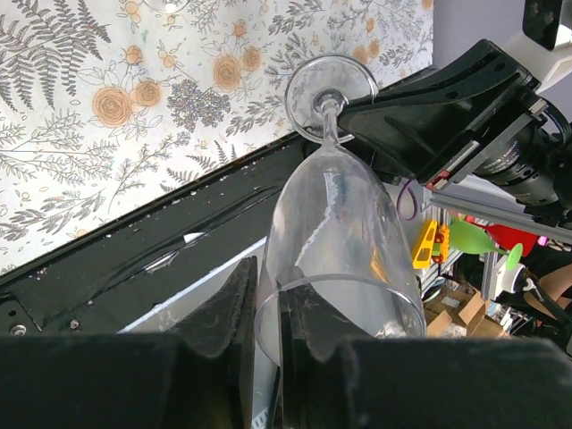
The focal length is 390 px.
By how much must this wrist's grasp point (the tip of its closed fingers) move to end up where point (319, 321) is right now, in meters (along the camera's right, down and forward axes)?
(0.013, 0.003, -0.065)

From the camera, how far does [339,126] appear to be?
288 mm

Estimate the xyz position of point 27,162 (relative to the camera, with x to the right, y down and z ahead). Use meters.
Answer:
(-0.243, -0.049, 0.353)

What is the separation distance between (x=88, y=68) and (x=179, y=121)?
0.358 feet

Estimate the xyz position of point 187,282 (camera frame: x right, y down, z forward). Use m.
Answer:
(-0.132, 0.091, 0.510)

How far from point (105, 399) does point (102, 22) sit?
16.57 inches

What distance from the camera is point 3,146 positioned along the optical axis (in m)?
0.337

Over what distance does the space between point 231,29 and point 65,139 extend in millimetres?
229

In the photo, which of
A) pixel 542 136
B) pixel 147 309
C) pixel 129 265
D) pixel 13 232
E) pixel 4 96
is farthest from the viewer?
pixel 147 309

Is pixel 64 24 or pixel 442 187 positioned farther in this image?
pixel 64 24

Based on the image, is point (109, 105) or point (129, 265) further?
point (129, 265)

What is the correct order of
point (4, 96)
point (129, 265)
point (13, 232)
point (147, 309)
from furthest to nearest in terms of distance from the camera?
point (147, 309)
point (129, 265)
point (13, 232)
point (4, 96)

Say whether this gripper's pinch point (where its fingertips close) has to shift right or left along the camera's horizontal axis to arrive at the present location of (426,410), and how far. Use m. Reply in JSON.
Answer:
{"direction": "right", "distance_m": 0.016}

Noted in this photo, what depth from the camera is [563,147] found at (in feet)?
0.973

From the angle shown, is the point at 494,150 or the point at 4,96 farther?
the point at 4,96

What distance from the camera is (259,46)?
1.619 ft

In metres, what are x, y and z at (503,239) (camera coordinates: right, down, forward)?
(0.574, 0.065, 1.018)

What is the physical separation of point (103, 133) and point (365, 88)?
0.883ft

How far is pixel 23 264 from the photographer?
375mm

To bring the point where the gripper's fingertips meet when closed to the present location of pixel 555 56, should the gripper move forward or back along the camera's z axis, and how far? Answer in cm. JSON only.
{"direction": "forward", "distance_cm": 11.6}

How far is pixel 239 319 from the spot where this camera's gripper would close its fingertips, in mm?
59

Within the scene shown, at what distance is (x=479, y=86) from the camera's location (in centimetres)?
26.5

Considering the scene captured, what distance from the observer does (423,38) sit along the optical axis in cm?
73.8

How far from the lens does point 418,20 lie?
71.2cm

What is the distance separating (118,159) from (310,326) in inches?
15.25

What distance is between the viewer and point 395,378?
3.3 centimetres

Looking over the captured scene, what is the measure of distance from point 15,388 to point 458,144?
0.300 metres
